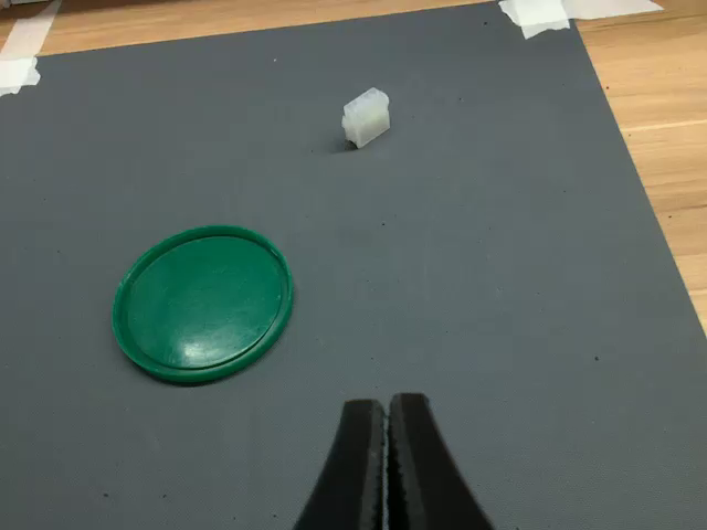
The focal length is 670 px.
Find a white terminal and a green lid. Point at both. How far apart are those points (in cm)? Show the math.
White terminal: pixel (367, 116), depth ≈ 37.4 cm
Green lid: pixel (202, 304), depth ≈ 32.6 cm
Gap across the image ≈ 13.0 cm
Depth gap = 37.4 - 32.6 = 4.8 cm
Distance = sqrt(gap across the image^2 + depth gap^2) = sqrt(13.0^2 + 4.8^2) = 13.9 cm
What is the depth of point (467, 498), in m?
0.133
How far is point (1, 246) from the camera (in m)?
0.366
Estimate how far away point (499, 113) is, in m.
0.389
